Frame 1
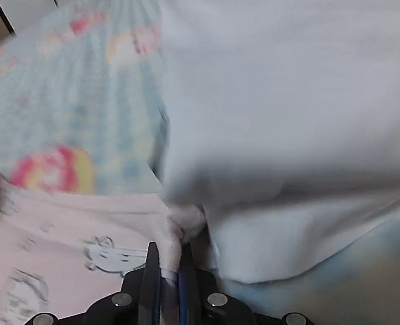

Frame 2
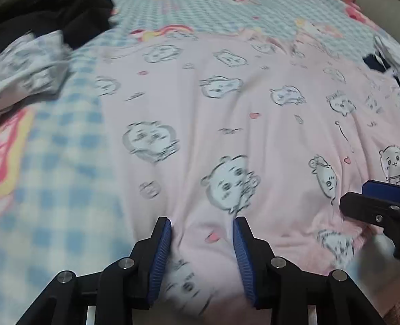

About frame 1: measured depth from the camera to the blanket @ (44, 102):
317 mm
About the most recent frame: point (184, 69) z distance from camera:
219 mm
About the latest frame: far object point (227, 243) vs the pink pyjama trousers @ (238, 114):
The pink pyjama trousers @ (238, 114)
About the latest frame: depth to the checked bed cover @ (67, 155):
135 mm
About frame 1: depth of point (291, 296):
111 mm
